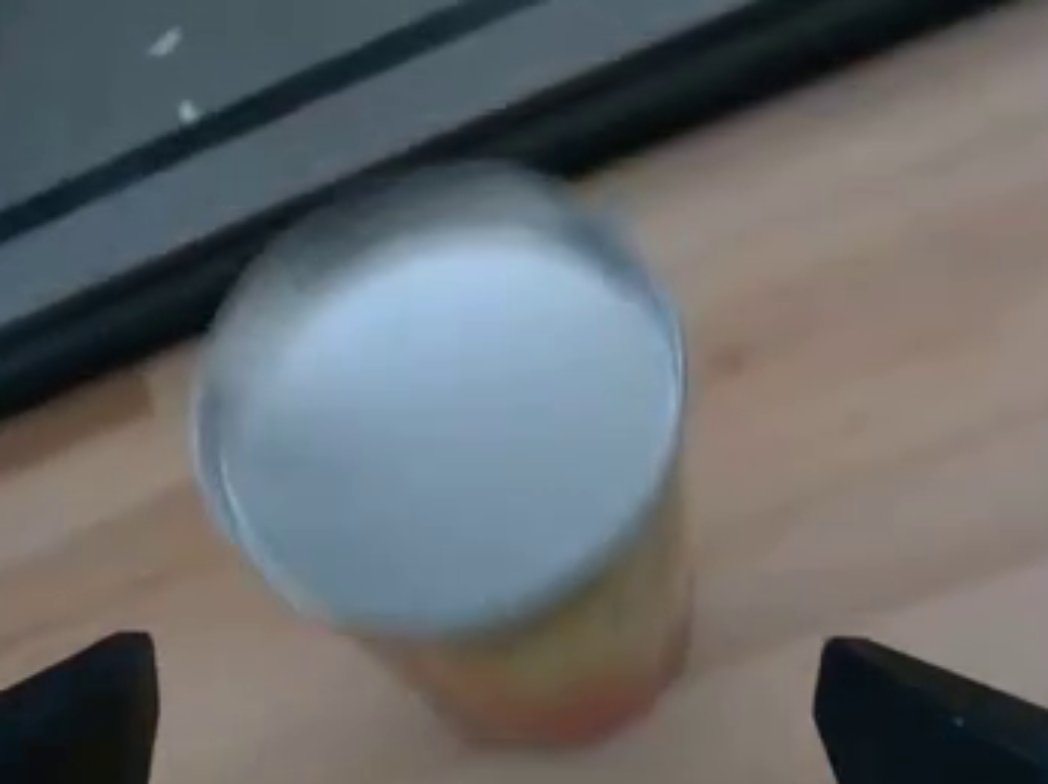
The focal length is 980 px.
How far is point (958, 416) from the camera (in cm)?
20.5
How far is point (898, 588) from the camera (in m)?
0.196
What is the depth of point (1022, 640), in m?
0.187
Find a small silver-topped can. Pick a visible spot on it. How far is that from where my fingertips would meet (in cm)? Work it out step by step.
Where the fingertips would meet: at (506, 688), depth ≈ 11.0 cm
Small silver-topped can: at (440, 398), depth ≈ 12.5 cm
Ahead = object depth - fingertip depth = 12.5 - 11.0 = 1.5 cm
Right of the fingertips ≈ -0.7 cm
Down from the fingertips ≈ -3.4 cm
Distance = sqrt(ahead^2 + right^2 + down^2) = sqrt(1.5^2 + (-0.7)^2 + (-3.4)^2) = 3.8 cm
